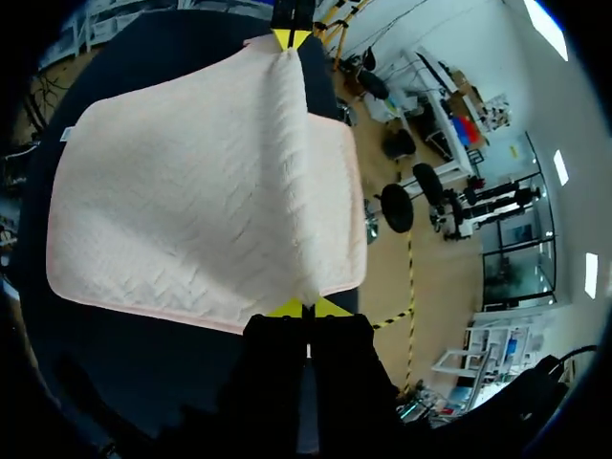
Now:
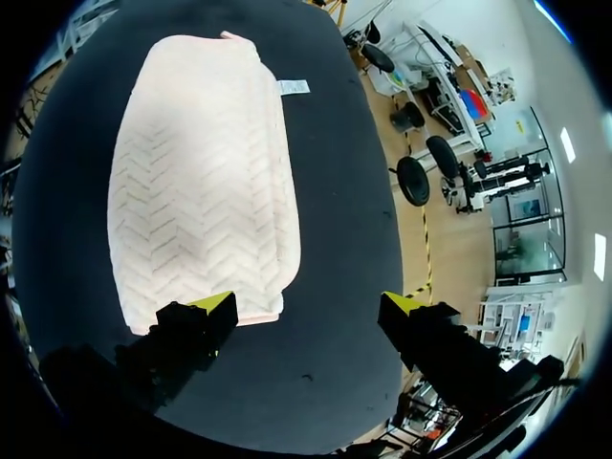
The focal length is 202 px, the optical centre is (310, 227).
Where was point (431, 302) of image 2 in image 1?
[413, 327]
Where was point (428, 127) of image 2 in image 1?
[420, 154]
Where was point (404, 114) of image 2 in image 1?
[395, 141]
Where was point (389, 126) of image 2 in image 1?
[381, 153]
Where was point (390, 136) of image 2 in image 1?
[381, 163]
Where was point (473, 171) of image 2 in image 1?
[463, 198]
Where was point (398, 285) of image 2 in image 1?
[350, 304]
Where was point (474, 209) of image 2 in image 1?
[462, 236]
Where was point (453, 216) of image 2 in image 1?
[440, 243]
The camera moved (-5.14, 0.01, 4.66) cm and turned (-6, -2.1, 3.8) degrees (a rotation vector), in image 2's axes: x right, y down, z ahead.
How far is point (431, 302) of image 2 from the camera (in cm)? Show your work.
Same point in image 1: (413, 327)
Lens distortion: too large to triangulate
Depth ~ 148.4 cm
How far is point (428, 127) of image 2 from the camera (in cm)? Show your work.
Same point in image 1: (420, 154)
Lens distortion: too large to triangulate
Depth ~ 184.8 cm
